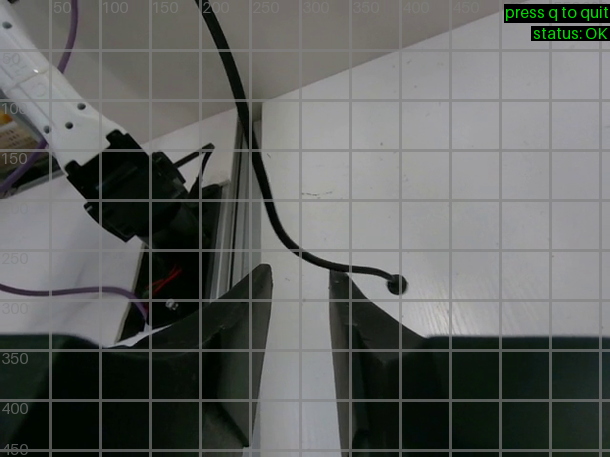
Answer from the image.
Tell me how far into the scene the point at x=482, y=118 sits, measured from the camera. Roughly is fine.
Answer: Roughly 422 millimetres.
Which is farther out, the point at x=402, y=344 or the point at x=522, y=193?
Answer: The point at x=522, y=193.
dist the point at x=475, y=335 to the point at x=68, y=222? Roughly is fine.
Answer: Roughly 613 millimetres.
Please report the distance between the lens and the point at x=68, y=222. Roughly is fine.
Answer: Roughly 597 millimetres.
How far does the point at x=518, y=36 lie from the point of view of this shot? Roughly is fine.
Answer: Roughly 499 millimetres.
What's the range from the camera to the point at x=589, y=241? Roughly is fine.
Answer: Roughly 291 millimetres.
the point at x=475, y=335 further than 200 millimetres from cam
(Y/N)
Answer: Y.
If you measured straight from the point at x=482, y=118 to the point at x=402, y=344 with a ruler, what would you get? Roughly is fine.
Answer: Roughly 417 millimetres.
